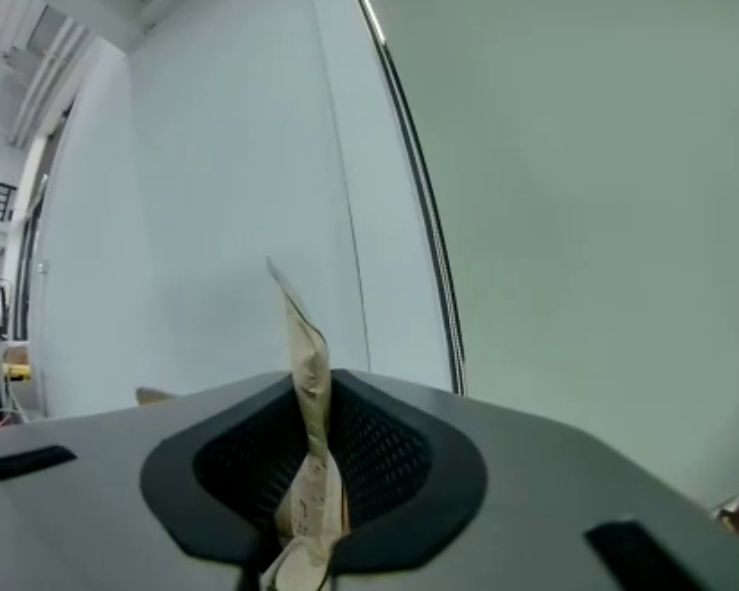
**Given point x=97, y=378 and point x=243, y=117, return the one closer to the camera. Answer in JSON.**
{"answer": "point x=243, y=117"}

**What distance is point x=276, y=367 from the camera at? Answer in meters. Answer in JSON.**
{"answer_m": 0.451}

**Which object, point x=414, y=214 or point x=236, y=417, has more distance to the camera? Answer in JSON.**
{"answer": "point x=414, y=214"}

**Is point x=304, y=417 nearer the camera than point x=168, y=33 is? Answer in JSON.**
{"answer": true}

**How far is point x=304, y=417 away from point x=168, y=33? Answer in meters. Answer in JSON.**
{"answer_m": 1.526}

